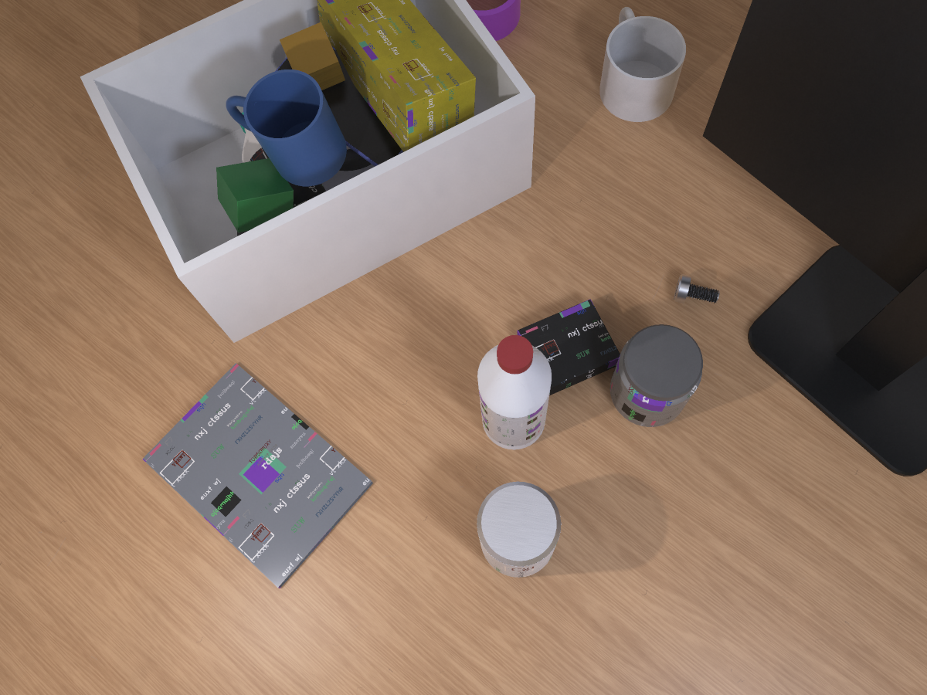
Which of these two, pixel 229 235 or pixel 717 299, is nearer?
pixel 717 299

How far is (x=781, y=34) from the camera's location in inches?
26.86

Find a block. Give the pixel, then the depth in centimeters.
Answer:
[252, 193], 86.1 centimeters

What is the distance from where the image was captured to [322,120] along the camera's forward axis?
0.807 m

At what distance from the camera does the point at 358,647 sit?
82.6 cm

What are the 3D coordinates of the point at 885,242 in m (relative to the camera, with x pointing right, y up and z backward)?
(0.372, 0.093, -0.756)

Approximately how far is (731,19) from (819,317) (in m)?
0.406

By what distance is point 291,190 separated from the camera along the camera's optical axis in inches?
34.43

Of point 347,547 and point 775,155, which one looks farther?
point 347,547

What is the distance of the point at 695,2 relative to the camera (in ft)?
3.514

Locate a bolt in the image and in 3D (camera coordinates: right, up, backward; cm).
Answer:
[694,291], at (24.6, 6.0, -91.5)

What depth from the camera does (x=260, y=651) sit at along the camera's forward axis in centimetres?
82.9

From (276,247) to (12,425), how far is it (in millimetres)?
368

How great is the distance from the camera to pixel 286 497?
0.871 m

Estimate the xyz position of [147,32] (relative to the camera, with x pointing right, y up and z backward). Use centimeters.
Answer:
(-40.5, 40.4, -109.8)

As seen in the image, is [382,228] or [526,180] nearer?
[382,228]

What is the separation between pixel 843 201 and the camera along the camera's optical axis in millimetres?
762

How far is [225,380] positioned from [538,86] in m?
0.508

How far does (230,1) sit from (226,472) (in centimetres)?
62.3
